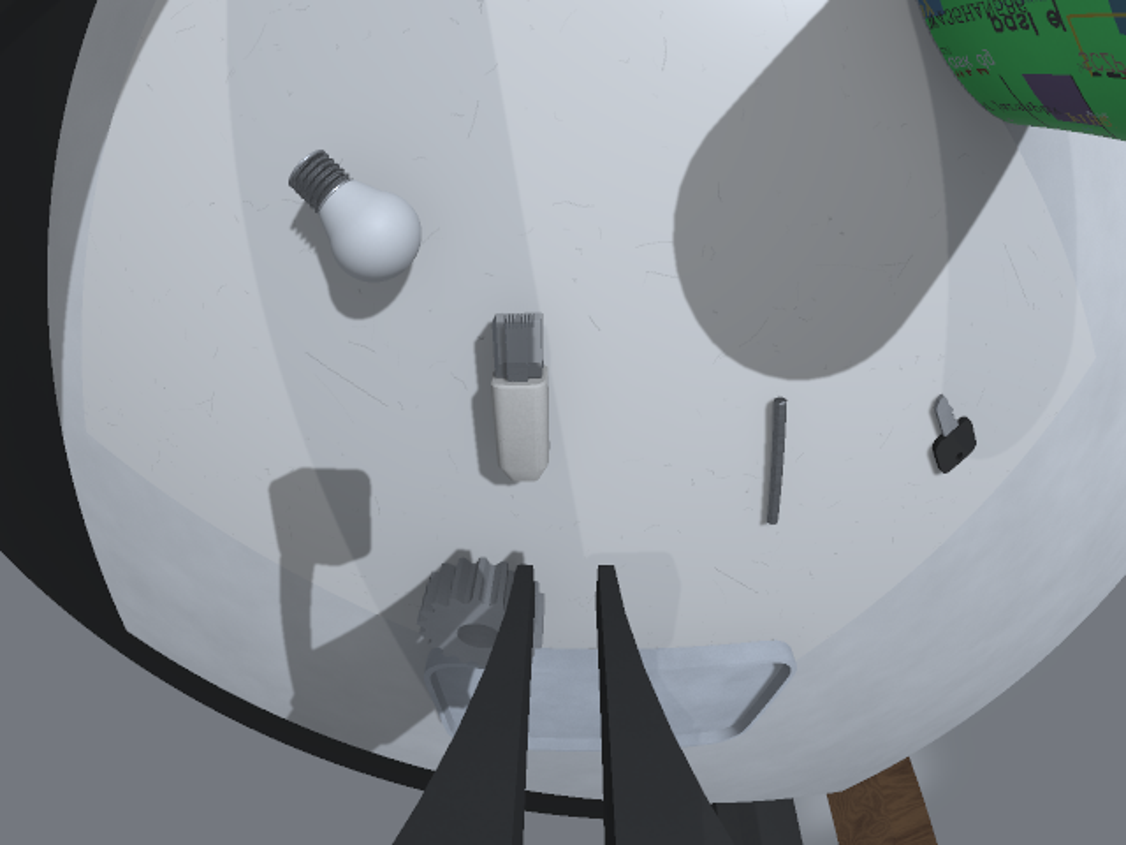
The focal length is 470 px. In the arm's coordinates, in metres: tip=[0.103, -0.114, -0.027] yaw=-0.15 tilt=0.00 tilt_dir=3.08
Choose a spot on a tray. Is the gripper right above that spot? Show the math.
Tray: pixel (681, 694)
Spot straight below the gripper: (566, 483)
Gap right in the picture ≈ 0.062 m
Gap up in the picture ≈ -0.145 m
Picture right, in the arm's axes = (cos(yaw), sin(yaw)) = (cos(-0.15), sin(-0.15)) = (0.989, -0.149)
Picture up, in the arm's axes = (-sin(yaw), cos(yaw)) = (0.149, 0.989)
Move = gap right * picture right + gap up * picture up = 0.062 * (0.989, -0.149) + (-0.145) * (0.149, 0.989) = (0.040, -0.153) m
New position = tip + move = (0.103, -0.114) + (0.040, -0.153) = (0.143, -0.267) m
Distance to move = sqrt(0.040^2 + (-0.153)^2) = 0.158 m
Lined up (within 0.02 m)? 0.158 >= 0.02, so no
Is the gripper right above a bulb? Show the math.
Bulb: pixel (359, 219)
Spot straight below the gripper: (566, 483)
Gap right in the picture ≈ -0.043 m
Gap up in the picture ≈ 0.084 m
Picture right, in the arm's axes = (cos(yaw), sin(yaw)) = (cos(-0.15), sin(-0.15)) = (0.989, -0.149)
Picture up, in the arm's axes = (-sin(yaw), cos(yaw)) = (0.149, 0.989)
Move = gap right * picture right + gap up * picture up = -0.043 * (0.989, -0.149) + 0.084 * (0.149, 0.989) = (-0.030, 0.089) m
New position = tip + move = (0.103, -0.114) + (-0.030, 0.089) = (0.073, -0.025) m
Distance to move = sqrt((-0.030)^2 + 0.089^2) = 0.094 m
Lined up (within 0.02 m)? 0.094 >= 0.02, so no
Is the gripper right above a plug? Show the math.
Plug: pixel (519, 396)
Spot straight below the gripper: (566, 483)
Gap right in the picture ≈ -0.011 m
Gap up in the picture ≈ 0.038 m
Picture right, in the arm's axes = (cos(yaw), sin(yaw)) = (cos(-0.15), sin(-0.15)) = (0.989, -0.149)
Picture up, in the arm's axes = (-sin(yaw), cos(yaw)) = (0.149, 0.989)
Move = gap right * picture right + gap up * picture up = -0.011 * (0.989, -0.149) + 0.038 * (0.149, 0.989) = (-0.005, 0.039) m
New position = tip + move = (0.103, -0.114) + (-0.005, 0.039) = (0.098, -0.075) m
Distance to move = sqrt((-0.005)^2 + 0.039^2) = 0.039 m
Lined up (within 0.02 m)? 0.039 >= 0.02, so no
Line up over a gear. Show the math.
Gear: pixel (470, 602)
Spot straight below the gripper: (566, 483)
Gap right in the picture ≈ -0.032 m
Gap up in the picture ≈ -0.037 m
Picture right, in the arm's axes = (cos(yaw), sin(yaw)) = (cos(-0.15), sin(-0.15)) = (0.989, -0.149)
Picture up, in the arm's axes = (-sin(yaw), cos(yaw)) = (0.149, 0.989)
Move = gap right * picture right + gap up * picture up = -0.032 * (0.989, -0.149) + (-0.037) * (0.149, 0.989) = (-0.037, -0.032) m
New position = tip + move = (0.103, -0.114) + (-0.037, -0.032) = (0.066, -0.146) m
Distance to move = sqrt((-0.037)^2 + (-0.032)^2) = 0.049 m
Already lined up (within 0.02 m)? 0.049 >= 0.02, so no
